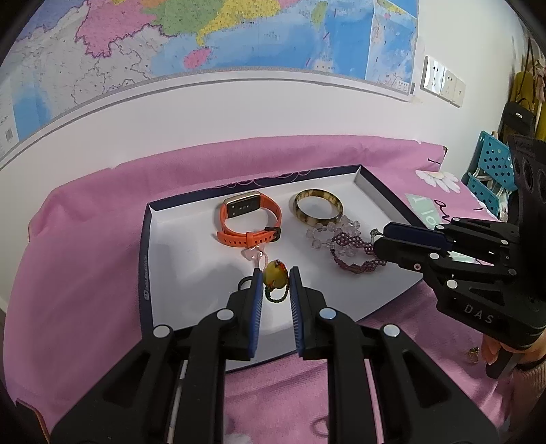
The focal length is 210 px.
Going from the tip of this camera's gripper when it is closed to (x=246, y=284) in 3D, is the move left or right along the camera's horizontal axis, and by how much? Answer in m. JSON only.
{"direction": "left", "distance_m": 0.025}

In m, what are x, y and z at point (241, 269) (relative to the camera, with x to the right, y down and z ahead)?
(-0.032, 0.046, 0.192)

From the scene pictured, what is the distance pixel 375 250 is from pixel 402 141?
0.395 m

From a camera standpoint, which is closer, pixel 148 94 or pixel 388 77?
pixel 148 94

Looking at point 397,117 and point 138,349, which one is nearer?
point 138,349

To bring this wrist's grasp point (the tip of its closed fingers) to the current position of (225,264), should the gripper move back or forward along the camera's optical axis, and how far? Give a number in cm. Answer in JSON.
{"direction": "forward", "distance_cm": 6.4}

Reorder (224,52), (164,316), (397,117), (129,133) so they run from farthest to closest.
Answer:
1. (397,117)
2. (129,133)
3. (224,52)
4. (164,316)

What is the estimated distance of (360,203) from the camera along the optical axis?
276mm

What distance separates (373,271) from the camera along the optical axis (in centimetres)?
19.7

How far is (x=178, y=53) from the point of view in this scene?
18.8 cm

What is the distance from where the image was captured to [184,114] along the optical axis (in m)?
0.252

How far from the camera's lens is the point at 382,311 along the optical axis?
16.5 cm

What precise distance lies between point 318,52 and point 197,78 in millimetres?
184

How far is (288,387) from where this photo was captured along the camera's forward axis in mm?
119

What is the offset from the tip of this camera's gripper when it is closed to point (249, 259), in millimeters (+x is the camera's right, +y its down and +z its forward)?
(-24, 3, 69)

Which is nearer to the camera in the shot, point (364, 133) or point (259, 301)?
point (259, 301)

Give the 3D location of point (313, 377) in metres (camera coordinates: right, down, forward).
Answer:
(0.030, 0.119, 0.125)

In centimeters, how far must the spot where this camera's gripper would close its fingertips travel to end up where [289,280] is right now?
1.9

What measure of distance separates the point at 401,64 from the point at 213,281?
1.605ft

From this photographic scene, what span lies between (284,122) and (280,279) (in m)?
0.271

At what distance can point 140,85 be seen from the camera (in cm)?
19.6

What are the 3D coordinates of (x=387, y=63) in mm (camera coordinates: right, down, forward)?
(213, -296, 270)

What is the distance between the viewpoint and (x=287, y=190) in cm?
26.8

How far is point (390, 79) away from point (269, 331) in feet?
1.494

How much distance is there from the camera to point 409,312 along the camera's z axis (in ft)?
0.531

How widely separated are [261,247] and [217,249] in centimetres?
4.5

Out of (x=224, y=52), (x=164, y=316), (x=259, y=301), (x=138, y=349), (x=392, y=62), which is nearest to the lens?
(x=138, y=349)
